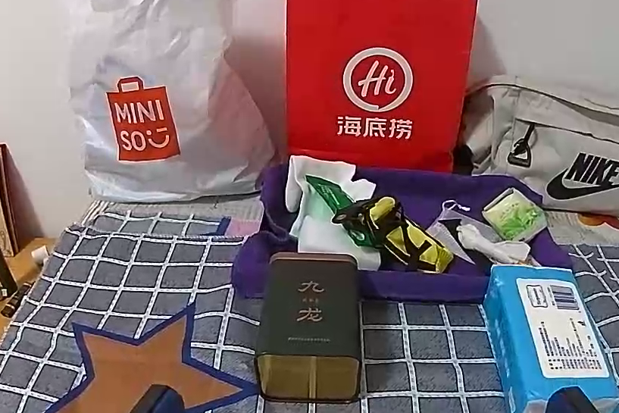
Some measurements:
### The dark green tea tin near (307,327) stays put; if you carried the yellow-and-black pouch there, would you move it right or left across the image?
[A] right
[B] left
B

### What horizontal direction, left or right, takes the purple cloth tray near (479,190) to the dark green tea tin near (307,327) in this picture?
[A] left
[B] right
A

### If the robot picked up the green packet, which horizontal direction would it need to carry it to reach the blue tissue pack near (548,342)?
[A] left
[B] right
B

### Without touching the camera, which way should the green tissue pack near (514,215) be moved sideways so that it's centred horizontally in the frame?
[A] left
[B] right
A

